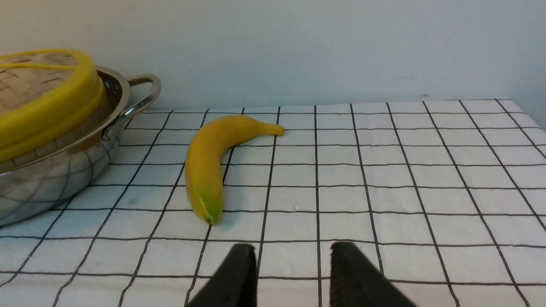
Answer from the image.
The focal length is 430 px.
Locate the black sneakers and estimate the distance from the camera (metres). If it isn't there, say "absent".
absent
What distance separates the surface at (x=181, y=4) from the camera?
0.518 m.
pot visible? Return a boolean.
True
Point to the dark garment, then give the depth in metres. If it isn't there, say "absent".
absent
